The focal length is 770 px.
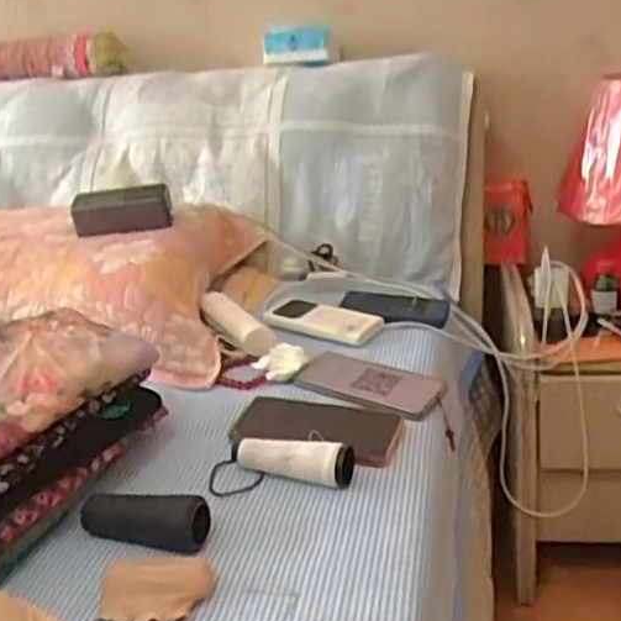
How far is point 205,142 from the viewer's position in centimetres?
121.6

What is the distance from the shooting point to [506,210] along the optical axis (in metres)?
1.416

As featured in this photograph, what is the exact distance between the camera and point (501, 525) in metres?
1.208

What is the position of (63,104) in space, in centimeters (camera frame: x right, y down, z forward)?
(-42.4, -35.4, 133.2)

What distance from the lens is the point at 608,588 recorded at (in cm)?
124.5

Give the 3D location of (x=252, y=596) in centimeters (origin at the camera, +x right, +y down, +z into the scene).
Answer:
(-4.3, 21.3, 57.5)

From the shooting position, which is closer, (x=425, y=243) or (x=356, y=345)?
(x=356, y=345)

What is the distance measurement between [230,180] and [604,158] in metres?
0.562

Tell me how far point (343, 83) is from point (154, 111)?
305 mm

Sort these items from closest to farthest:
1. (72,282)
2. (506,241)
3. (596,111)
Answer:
(72,282), (596,111), (506,241)

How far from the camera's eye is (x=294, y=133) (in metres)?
1.173

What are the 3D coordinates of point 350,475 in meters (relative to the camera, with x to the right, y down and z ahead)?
(0.036, 0.151, 0.706)

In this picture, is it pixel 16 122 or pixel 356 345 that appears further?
pixel 16 122

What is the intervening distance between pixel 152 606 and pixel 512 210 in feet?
3.490

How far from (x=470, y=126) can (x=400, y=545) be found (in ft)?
2.478

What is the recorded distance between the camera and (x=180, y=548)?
2.039 ft

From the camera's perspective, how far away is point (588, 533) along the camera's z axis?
1.155m

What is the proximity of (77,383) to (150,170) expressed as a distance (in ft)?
2.039

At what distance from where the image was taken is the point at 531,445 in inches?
43.76

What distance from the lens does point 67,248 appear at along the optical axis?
3.329 feet

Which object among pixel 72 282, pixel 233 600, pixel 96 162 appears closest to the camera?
pixel 233 600

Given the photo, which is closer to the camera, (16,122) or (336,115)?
(336,115)

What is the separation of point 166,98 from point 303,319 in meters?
0.497
